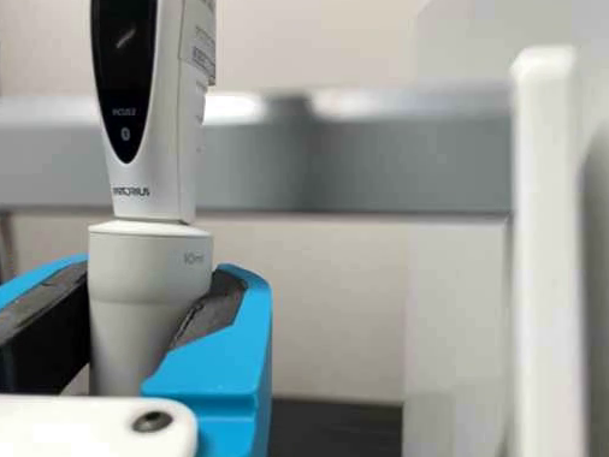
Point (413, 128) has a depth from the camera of 197 mm.
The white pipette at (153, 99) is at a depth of 110 mm.
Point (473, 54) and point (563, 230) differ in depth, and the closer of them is point (563, 230).
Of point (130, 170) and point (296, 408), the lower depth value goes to point (130, 170).
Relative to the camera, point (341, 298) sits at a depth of 835 mm.
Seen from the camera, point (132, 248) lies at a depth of 107 mm.
